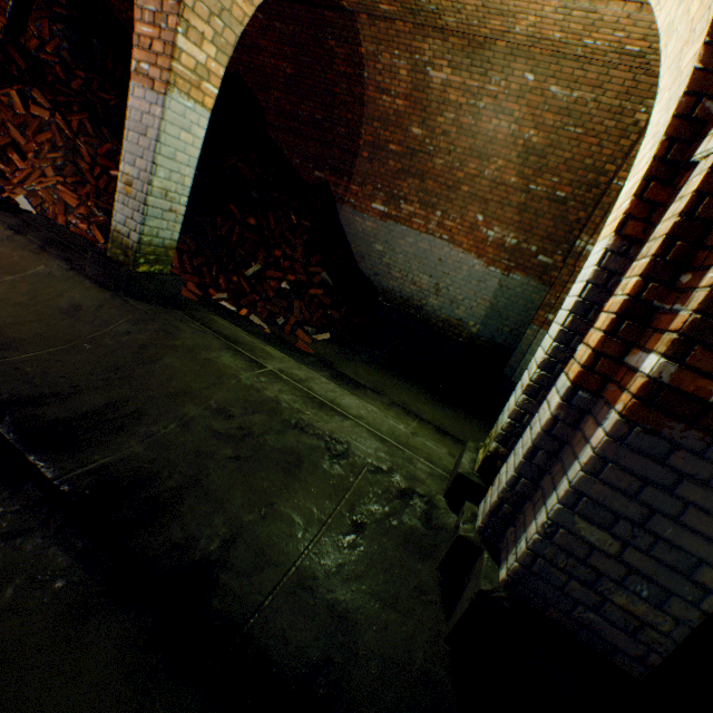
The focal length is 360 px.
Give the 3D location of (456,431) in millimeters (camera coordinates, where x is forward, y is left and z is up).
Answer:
(4820, -1348, -1017)

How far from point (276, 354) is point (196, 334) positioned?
762 millimetres

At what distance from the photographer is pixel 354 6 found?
5.17 meters

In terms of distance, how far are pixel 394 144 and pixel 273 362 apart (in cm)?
567

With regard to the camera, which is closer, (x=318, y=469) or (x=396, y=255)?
(x=318, y=469)

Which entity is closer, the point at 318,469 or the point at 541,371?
the point at 541,371

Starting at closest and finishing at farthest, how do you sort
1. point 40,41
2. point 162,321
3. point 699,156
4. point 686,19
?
point 699,156 → point 686,19 → point 162,321 → point 40,41

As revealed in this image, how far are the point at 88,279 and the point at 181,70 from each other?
208 cm

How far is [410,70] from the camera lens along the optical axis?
5875 mm

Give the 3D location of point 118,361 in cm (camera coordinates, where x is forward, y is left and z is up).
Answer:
(284, 189, -4)

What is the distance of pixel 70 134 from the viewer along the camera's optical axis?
5496mm

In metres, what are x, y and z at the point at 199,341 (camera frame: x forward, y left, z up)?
(3.21, 1.41, 0.14)

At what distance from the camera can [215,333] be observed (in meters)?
3.50

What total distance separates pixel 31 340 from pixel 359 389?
10.3 feet

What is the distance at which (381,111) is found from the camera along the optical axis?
6691 mm

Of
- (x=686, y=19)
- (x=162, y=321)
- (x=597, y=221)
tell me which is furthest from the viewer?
(x=597, y=221)

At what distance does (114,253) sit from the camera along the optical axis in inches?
142

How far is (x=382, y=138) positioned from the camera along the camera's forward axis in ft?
22.9

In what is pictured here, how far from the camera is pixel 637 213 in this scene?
6.12 ft

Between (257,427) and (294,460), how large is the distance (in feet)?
1.26

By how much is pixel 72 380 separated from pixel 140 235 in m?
1.58

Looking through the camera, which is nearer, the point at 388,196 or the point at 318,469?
the point at 318,469

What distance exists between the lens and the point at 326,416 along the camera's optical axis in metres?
2.86
